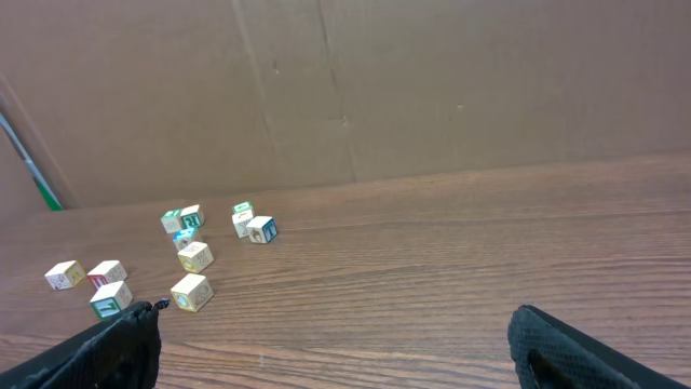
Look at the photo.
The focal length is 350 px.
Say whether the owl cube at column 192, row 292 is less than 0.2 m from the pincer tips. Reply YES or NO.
NO
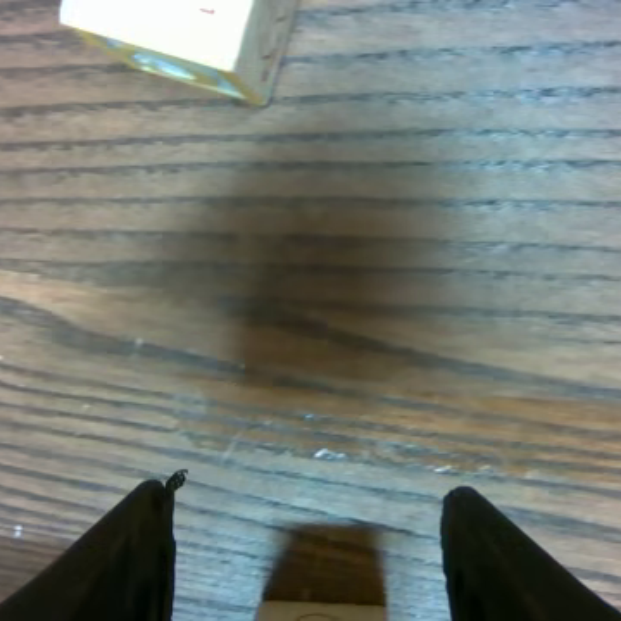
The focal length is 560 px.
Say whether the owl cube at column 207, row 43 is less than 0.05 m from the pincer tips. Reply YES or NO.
NO
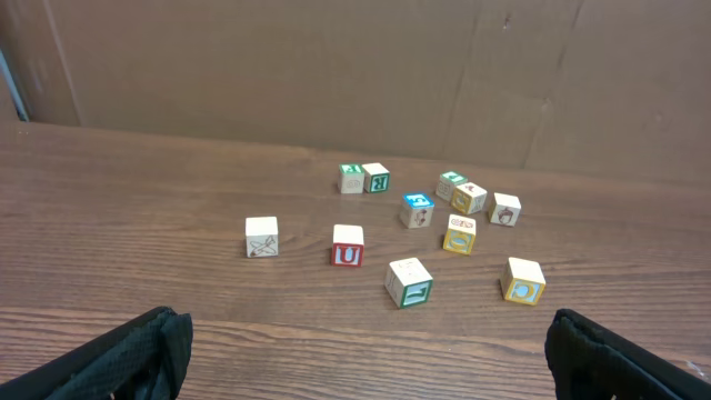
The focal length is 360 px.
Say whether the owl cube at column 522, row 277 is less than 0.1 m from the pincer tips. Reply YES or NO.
NO
